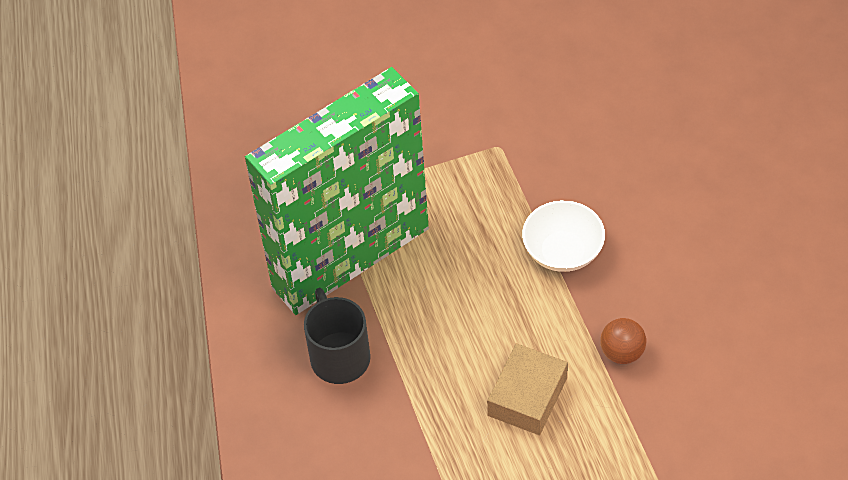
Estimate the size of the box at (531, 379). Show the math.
Physical span: about 9.8 cm
Edges: (510, 424), (544, 353)
Span in the image = sqrt((544 - 510)^2 + (424 - 353)^2) = 79 px
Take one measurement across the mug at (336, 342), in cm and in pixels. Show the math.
Physical span: about 10.7 cm
Edges: (331, 298), (342, 383)
Span in the image = sqrt((342 - 331)^2 + (383 - 298)^2) = 86 px
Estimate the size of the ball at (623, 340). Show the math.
Physical span: about 5.5 cm
Edges: (623, 318), (623, 363)
Span in the image = 363 - 318 = 45 px
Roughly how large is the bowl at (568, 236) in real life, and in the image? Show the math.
Physical span: about 10.5 cm
Edges: (522, 236), (604, 236)
Span in the image = 604 - 522 = 82 px
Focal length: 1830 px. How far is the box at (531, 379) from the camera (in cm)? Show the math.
Distance = focal length * physical span / span in the image = 1830 * 9.8 / 79 = 227.0 cm
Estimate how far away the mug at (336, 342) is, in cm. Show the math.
Distance = focal length * physical span / span in the image = 1830 * 10.7 / 86 = 227.7 cm
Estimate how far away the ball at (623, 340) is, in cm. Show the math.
Distance = focal length * physical span / span in the image = 1830 * 5.5 / 45 = 223.7 cm
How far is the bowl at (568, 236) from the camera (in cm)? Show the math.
Distance = focal length * physical span / span in the image = 1830 * 10.5 / 82 = 234.3 cm
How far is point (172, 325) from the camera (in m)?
3.224
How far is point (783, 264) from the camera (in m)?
2.349
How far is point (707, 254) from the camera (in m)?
2.363
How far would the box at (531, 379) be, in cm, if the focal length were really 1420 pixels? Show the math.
Distance = focal length * physical span / span in the image = 1420 * 9.8 / 79 = 176.2 cm
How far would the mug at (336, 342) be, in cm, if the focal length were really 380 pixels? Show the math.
Distance = focal length * physical span / span in the image = 380 * 10.7 / 86 = 47.3 cm
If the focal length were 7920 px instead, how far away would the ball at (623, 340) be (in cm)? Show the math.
Distance = focal length * physical span / span in the image = 7920 * 5.5 / 45 = 968.0 cm
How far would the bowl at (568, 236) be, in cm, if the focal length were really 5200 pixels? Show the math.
Distance = focal length * physical span / span in the image = 5200 * 10.5 / 82 = 665.9 cm
